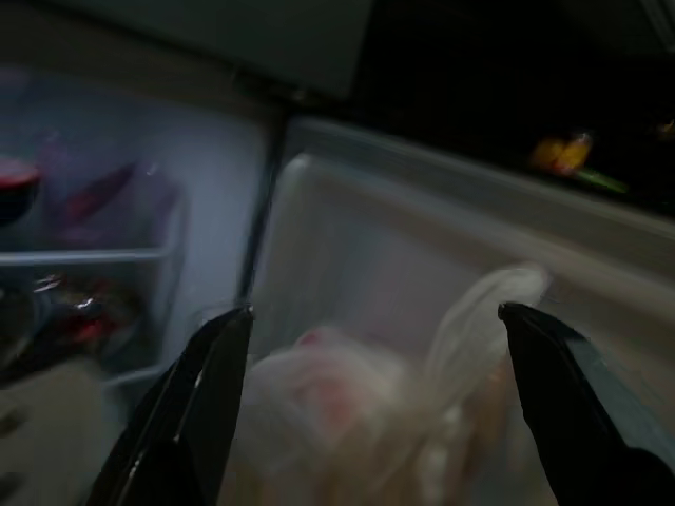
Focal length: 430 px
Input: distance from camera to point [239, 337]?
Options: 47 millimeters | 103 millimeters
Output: 103 millimeters
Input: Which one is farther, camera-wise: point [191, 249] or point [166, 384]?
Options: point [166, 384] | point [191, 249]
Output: point [191, 249]
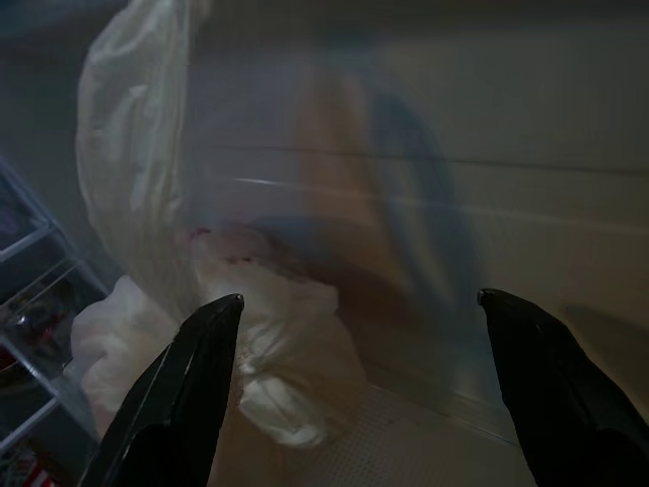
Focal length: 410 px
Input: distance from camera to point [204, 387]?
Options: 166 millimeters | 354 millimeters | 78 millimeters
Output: 78 millimeters
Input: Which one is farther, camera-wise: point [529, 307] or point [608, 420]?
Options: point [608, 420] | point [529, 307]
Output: point [529, 307]
